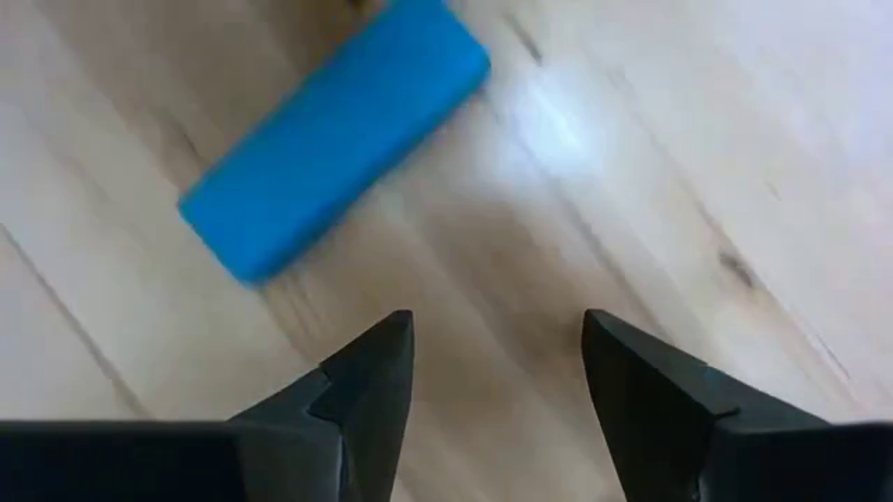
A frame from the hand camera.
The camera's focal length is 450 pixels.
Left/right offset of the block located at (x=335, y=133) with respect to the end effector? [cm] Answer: left by 3.8
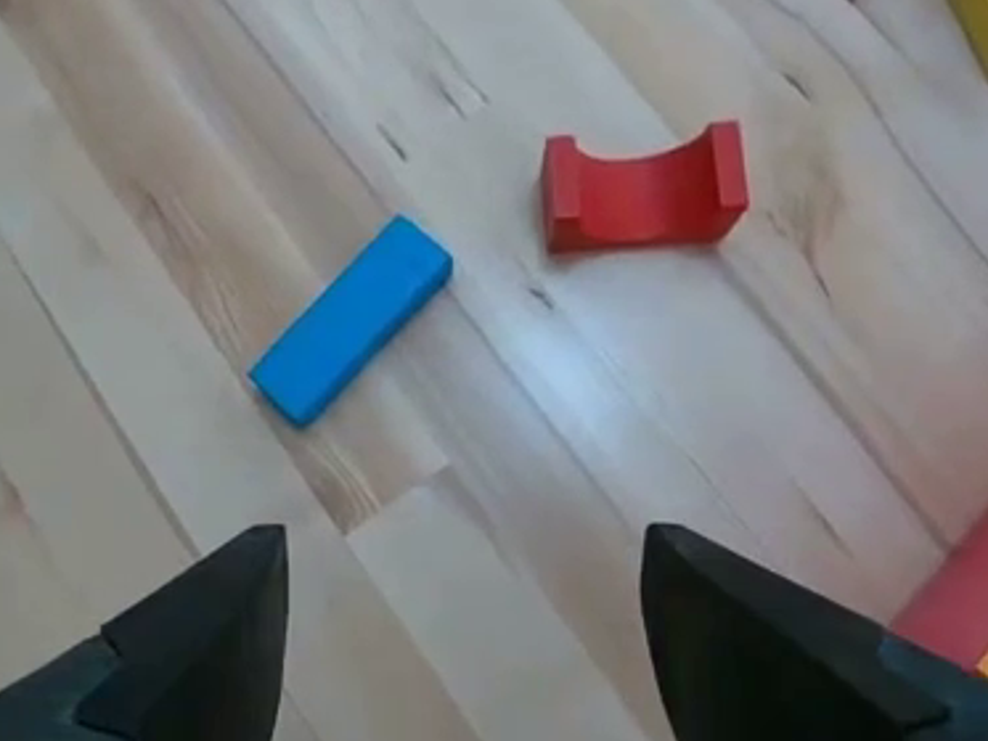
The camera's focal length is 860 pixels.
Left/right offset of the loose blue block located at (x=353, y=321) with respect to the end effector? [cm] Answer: left by 1.9
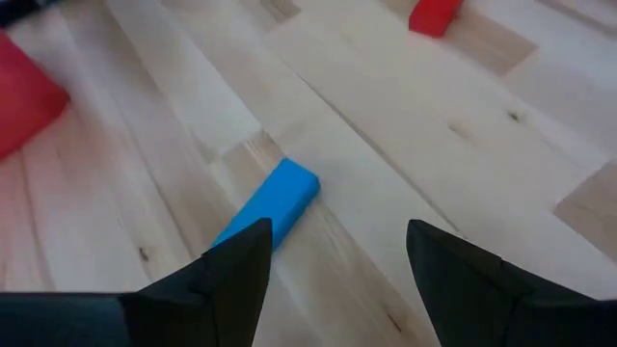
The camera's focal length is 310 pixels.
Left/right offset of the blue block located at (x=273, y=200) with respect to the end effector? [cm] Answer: left by 3.1
